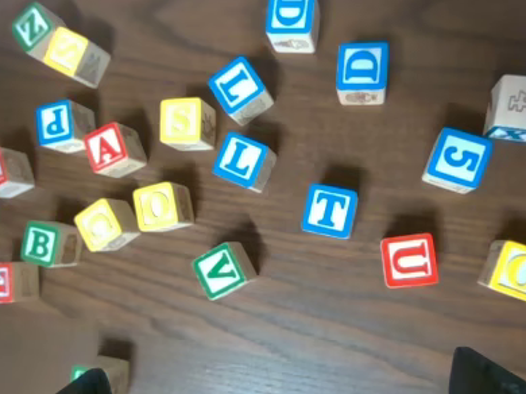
If I tell a helper to swap the red-lettered cube seen at (410,269) with the yellow-faced cube seen at (521,266), in which direction would they carry the red-lettered cube seen at (410,269) across the image, left or right?
=> right
Moving a pointer leftward across the image, is the yellow block seen at (69,43) reached after the yellow-faced cube seen at (521,266)?
=> yes
In a coordinate system for this image where y increases upward, would the yellow-faced cube seen at (521,266) get a higher y value than the yellow block seen at (69,43)?
=> no
Which direction, as seen by the camera, would carry the red-lettered cube seen at (410,269) away from the yellow block seen at (69,43) rather than toward it: left or right?
=> right
